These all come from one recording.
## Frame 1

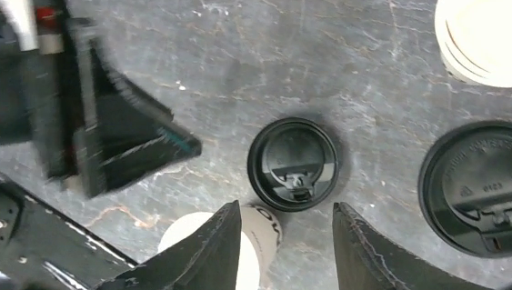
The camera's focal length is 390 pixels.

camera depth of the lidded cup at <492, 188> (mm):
229
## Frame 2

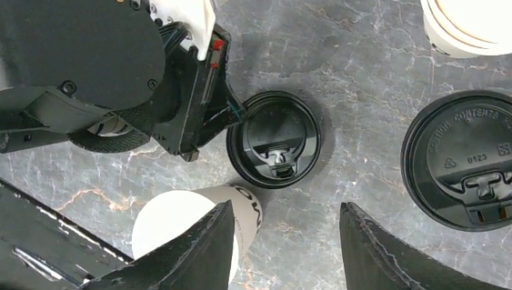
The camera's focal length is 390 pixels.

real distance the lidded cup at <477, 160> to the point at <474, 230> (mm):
45
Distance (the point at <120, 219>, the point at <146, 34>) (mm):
314
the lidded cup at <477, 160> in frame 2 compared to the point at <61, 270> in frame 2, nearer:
lidded cup at <477, 160> in frame 2
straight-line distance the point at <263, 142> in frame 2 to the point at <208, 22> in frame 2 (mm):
164
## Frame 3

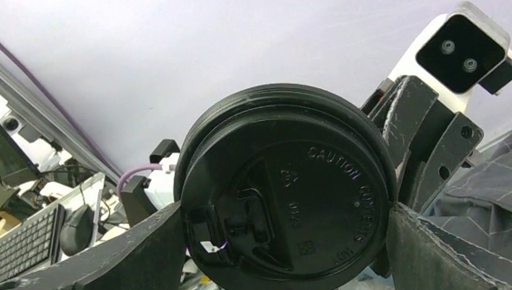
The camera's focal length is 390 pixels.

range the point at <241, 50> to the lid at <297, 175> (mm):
639
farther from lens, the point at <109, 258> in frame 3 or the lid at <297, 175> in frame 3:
lid at <297, 175> in frame 3
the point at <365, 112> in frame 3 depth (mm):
247
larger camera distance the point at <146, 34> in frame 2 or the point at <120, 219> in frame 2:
point at <120, 219> in frame 2
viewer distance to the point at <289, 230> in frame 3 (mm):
146
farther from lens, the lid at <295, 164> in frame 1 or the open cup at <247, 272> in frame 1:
lid
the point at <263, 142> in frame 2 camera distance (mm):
387
